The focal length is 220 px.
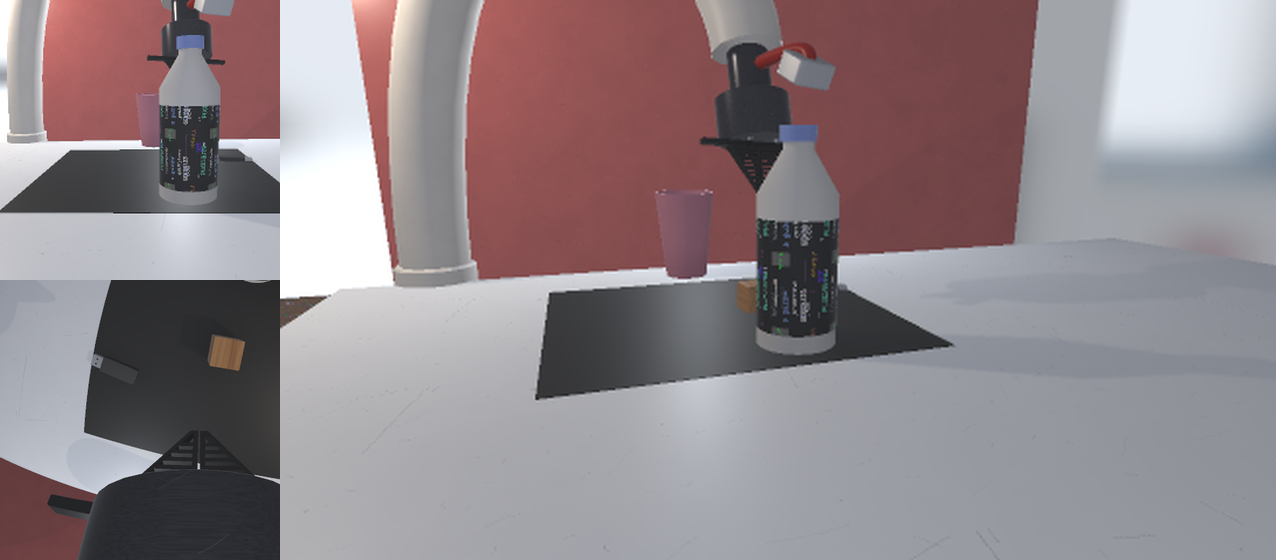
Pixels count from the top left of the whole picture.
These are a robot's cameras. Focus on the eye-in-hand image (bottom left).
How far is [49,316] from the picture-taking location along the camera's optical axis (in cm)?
22.2

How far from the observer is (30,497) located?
58.9 cm

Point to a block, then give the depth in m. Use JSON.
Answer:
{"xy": [225, 352], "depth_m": 0.176}

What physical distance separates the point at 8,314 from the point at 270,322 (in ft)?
1.011

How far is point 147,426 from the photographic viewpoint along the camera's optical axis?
255 millimetres

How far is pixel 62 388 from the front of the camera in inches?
10.11

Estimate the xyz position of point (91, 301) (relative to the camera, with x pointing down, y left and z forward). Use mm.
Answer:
(-120, 57, 207)

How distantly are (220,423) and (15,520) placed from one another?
0.583 m

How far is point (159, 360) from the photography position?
0.718 feet

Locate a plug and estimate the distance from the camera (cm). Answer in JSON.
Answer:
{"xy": [115, 369], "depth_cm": 22.5}

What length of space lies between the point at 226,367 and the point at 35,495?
638mm

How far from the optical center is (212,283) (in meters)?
0.174

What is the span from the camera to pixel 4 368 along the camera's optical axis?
264 mm

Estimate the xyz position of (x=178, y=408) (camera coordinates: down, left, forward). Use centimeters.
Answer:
(-1.2, -4.2, 23.8)

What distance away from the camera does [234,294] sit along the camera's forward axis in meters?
0.174
